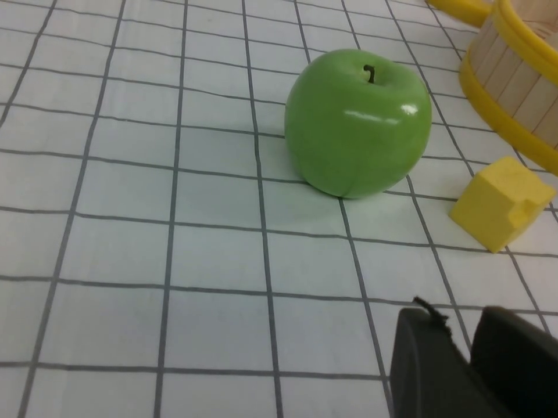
> Is the breadth of the yellow foam cube at (500, 202) smaller than 9 centimetres?
yep
> How far is the shiny green apple at (358, 122) to the yellow foam cube at (500, 202), in centimetres? Round it. Tell me briefly.
Straight line: 9 centimetres.
> How far into the scene is the yellow foam cube at (500, 202), counting from the camera, in centimetres? Round it. Answer in a sentence.
I'd say 28 centimetres.
> Tell me the distance from the camera to the shiny green apple at (358, 122). In centimetres, please. Round it. Tell me briefly.
25 centimetres or so.
